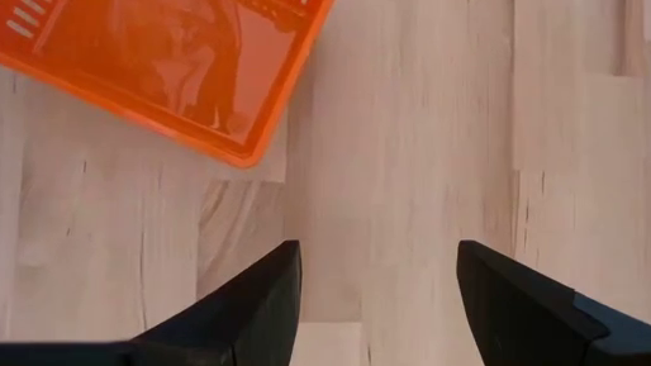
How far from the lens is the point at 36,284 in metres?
0.218

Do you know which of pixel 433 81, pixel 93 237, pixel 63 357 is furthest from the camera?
pixel 433 81

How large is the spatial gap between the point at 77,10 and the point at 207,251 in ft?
0.474

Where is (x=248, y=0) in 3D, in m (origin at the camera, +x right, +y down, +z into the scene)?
(-0.042, -0.102, 0.233)

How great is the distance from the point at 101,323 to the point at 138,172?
80 millimetres

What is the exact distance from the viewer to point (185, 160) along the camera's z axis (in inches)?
8.98

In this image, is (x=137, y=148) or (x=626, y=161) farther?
(x=626, y=161)

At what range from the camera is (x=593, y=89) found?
0.824 ft

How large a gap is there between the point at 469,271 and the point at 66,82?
6.57 inches

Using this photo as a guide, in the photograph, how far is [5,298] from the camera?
0.216 meters

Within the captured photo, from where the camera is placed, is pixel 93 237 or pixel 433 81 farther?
pixel 433 81

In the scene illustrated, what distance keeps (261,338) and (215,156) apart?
106 millimetres

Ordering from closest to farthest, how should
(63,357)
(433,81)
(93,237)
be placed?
(63,357), (93,237), (433,81)

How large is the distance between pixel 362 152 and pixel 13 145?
0.599 feet

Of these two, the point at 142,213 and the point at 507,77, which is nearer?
the point at 142,213

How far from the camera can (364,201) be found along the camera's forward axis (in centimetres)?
23.5

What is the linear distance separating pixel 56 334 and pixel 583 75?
1.100 feet

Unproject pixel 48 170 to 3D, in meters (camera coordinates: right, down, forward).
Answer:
(-0.143, -0.007, 0.221)

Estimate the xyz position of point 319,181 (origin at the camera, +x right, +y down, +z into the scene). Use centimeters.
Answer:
(-0.3, -0.1, 23.4)

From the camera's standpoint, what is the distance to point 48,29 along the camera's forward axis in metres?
0.222

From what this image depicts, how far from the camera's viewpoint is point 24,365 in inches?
1.42

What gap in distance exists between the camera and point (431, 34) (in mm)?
244

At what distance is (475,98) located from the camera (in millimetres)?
244
